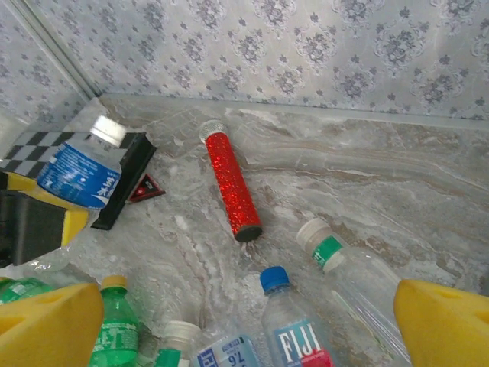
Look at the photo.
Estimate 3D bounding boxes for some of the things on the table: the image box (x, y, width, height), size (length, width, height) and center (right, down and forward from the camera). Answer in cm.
1. red glitter microphone: [199, 120, 63, 122], [20.9, 4.1, 4.6], [-2.3, -0.8, 44.6] cm

